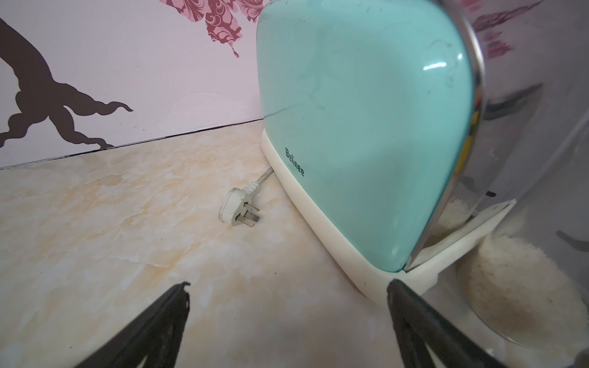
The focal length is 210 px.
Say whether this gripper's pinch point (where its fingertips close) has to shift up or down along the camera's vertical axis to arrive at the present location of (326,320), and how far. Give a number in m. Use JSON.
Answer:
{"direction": "down", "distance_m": 0.058}

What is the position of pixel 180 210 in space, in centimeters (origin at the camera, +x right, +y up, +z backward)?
(-13.7, -4.1, -26.6)

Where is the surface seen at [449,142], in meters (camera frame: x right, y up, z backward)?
(0.074, 0.015, -0.094)

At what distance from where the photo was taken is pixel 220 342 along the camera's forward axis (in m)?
0.163

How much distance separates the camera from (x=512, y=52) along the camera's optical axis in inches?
3.72

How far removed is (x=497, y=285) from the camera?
5.85 inches

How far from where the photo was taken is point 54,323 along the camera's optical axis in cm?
17.9

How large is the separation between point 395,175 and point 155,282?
0.229m

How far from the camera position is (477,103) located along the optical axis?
0.285ft

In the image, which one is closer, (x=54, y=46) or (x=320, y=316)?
(x=320, y=316)

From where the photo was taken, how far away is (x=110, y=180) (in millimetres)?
321

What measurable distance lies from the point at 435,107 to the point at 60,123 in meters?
0.585

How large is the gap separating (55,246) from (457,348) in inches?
14.38

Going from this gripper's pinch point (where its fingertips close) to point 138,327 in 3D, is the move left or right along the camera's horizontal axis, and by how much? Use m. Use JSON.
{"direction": "left", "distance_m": 0.049}

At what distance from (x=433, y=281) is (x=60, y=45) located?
23.10 inches

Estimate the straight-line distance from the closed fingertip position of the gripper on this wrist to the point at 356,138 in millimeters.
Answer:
91

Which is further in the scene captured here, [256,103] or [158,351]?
[256,103]

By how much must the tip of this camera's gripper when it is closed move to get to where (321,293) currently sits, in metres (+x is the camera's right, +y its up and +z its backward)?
(0.030, -0.046, -0.088)

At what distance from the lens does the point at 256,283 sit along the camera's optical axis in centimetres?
19.3

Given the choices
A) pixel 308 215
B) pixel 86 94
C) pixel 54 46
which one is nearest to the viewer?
pixel 308 215

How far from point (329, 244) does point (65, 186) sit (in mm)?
405

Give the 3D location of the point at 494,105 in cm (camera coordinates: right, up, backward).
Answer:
(9.5, 3.0, -9.4)

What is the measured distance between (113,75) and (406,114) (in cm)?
48.7

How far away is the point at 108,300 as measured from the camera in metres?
0.191

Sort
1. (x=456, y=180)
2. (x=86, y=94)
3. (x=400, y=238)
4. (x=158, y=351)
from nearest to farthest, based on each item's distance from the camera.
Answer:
(x=158, y=351), (x=456, y=180), (x=400, y=238), (x=86, y=94)

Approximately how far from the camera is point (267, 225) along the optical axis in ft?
0.786

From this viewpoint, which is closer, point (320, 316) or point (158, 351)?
point (158, 351)
